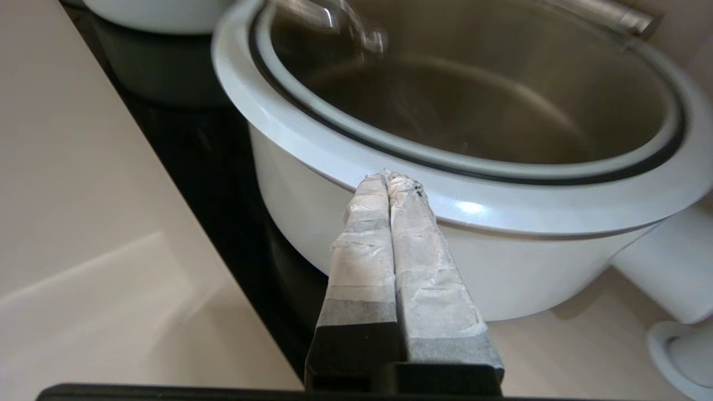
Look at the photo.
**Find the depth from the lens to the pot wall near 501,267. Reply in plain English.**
Roughly 8 inches.

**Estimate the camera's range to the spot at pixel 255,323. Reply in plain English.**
The depth is 9 inches.

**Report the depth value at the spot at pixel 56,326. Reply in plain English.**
Its depth is about 9 inches.

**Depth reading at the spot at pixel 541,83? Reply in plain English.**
About 14 inches.

